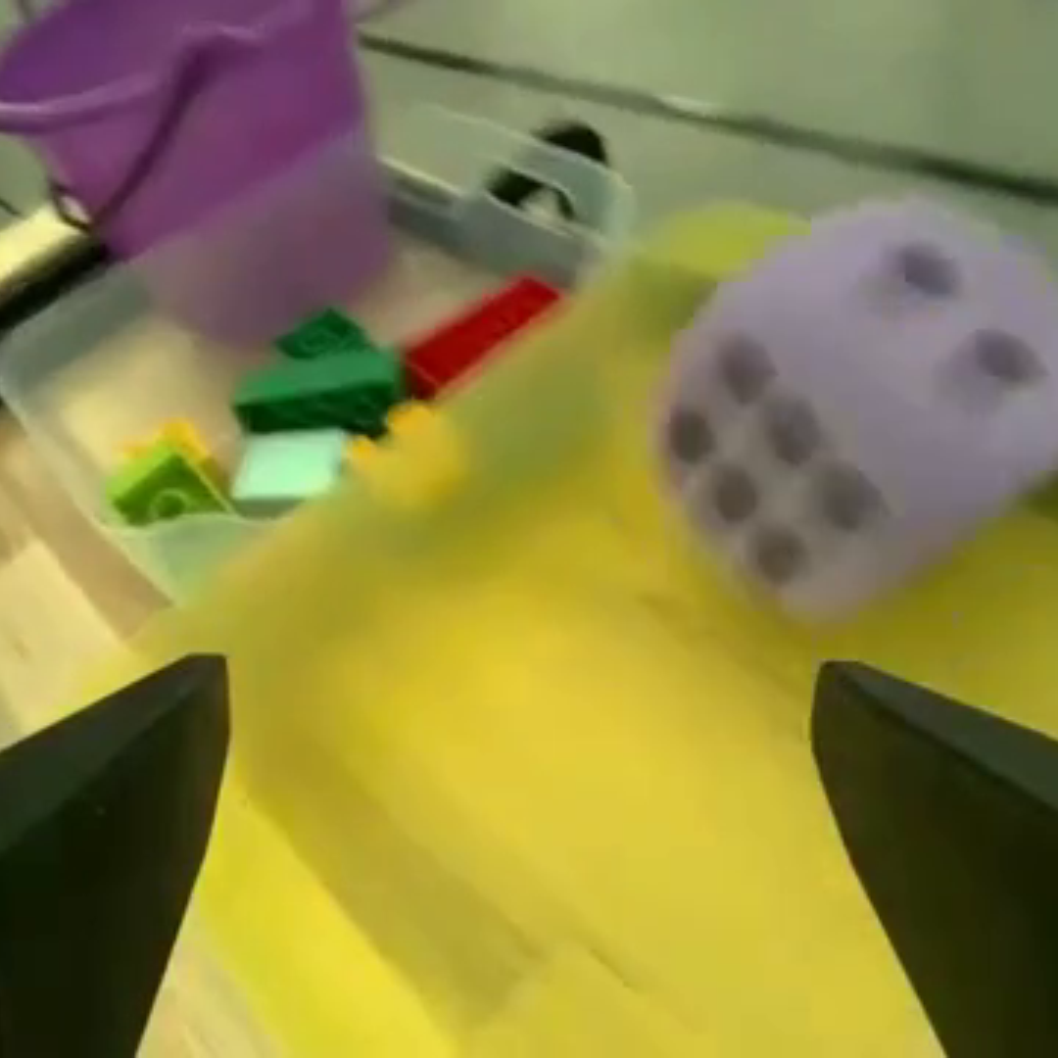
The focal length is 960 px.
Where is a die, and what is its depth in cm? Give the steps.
Position in the image: (889, 380)
Endpoints: (772, 250), (969, 536)
Apparent size = √((969 - 772)² + (536 - 250)²) = 347 px
Physical size ≈ 7.9 cm
Distance from the camera = focal length · physical size / apparent size = 960 · 7.9 / 347 = 21.9 cm
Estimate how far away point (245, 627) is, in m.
0.27
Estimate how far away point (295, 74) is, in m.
0.34
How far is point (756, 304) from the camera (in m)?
0.22
